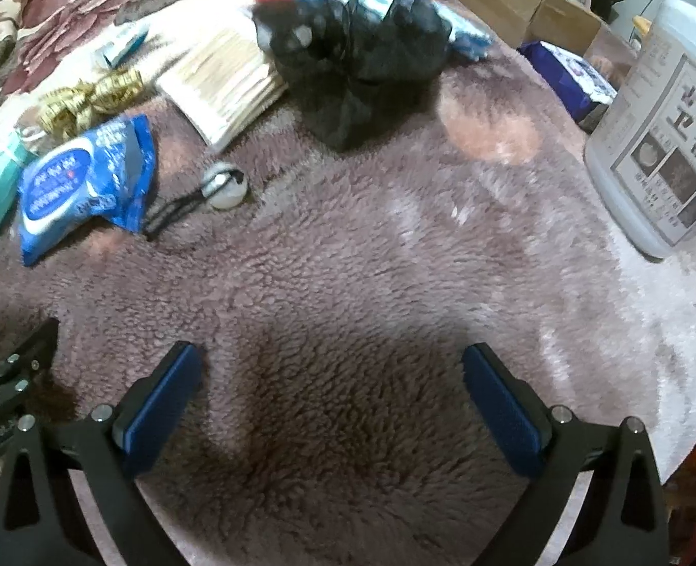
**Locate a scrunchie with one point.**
<362, 54>

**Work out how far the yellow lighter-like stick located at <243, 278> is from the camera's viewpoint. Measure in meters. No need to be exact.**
Yellow lighter-like stick not found.

